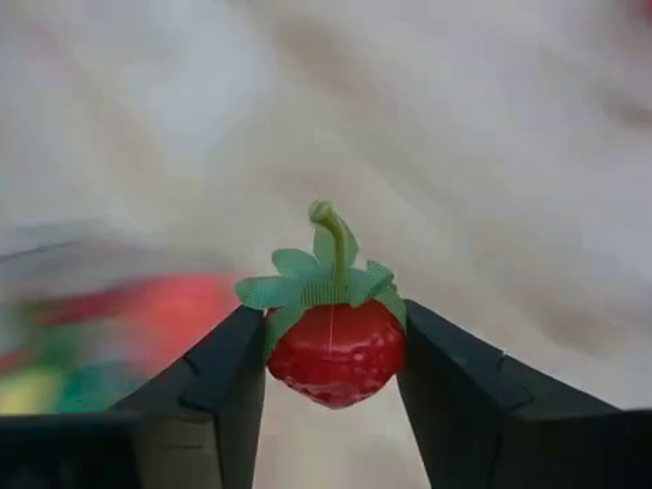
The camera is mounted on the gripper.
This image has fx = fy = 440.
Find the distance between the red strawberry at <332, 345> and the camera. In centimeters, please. 8.7 cm
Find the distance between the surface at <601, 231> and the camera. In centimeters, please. 18.6 cm
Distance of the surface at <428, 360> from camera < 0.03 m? no
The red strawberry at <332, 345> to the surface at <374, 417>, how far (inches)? 5.9 in
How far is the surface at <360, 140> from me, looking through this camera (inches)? 8.9 in
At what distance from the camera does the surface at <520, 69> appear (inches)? 7.8 in
